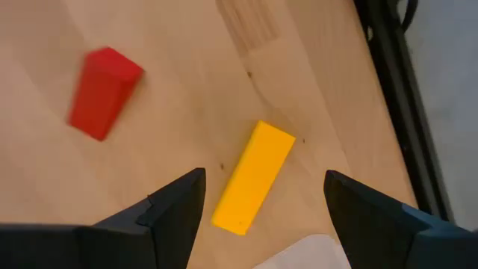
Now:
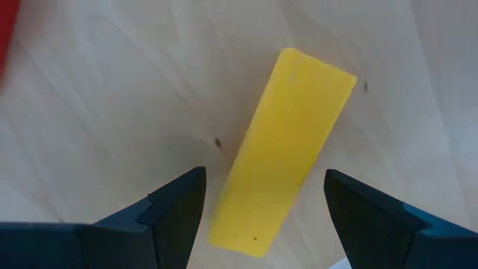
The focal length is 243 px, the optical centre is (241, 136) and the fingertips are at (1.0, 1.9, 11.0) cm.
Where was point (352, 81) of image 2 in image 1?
[293, 139]
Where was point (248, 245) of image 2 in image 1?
[235, 226]
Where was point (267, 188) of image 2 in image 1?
[248, 193]
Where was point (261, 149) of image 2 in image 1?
[246, 172]
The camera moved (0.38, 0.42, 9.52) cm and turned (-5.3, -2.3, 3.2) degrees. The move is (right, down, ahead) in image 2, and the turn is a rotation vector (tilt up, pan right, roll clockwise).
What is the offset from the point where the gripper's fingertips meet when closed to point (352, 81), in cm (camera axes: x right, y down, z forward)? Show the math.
In image 1: (293, 139)
Lens distortion: small
Without the rotation = (293, 139) rotated by (5.3, 2.3, -3.2) degrees = (303, 113)
Parallax in x = 303 − 352 = -49 px
Pixels from centre = 303 − 241 = 62 px
Depth = (focal length × move right − pixels from centre × move ahead) / parallax = (243 × 0.38 − 62 × 9.52) / (-49) = (92.34 − 590.24) / (-49) = -497.9 / (-49) = 10.2 cm
Right of the camera = (x − centre x) × depth / focal length = (352 − 241) × 10.2 / 243 = 4.7 cm
Down from the camera = (y − centre y) × depth / focal length = (81 − 136) × 10.2 / 243 = -2.3 cm
From the fingertips = (right, down, depth) − fingertips = (4.7, -2.3, 10.2) − (1.0, 1.9, 11.0) = (3.7, -4.2, -0.8) cm
Between the fingers? no
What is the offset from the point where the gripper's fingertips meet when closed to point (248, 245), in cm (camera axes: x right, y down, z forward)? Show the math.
In image 1: (235, 226)
Lens distortion: small
Without the rotation = (235, 226) rotated by (5.3, 2.3, -3.2) degrees = (249, 201)
Parallax in y = 201 − 245 = -44 px
Pixels from centre = 201 − 136 = 65 px
Depth = (focal length × move down − pixels from centre × move ahead) / parallax = (243 × 0.42 − 65 × 9.52) / (-44) = (102.06 − 618.8) / (-44) = -516.74 / (-44) = 11.7 cm
Right of the camera = (x − centre x) × depth / focal length = (248 − 241) × 11.7 / 243 = 0.3 cm
Down from the camera = (y − centre y) × depth / focal length = (245 − 136) × 11.7 / 243 = 5.2 cm
From the fingertips = (right, down, depth) − fingertips = (0.3, 5.2, 11.7) − (1.0, 1.9, 11.0) = (-0.7, 3.3, 0.7) cm
Between the fingers? no
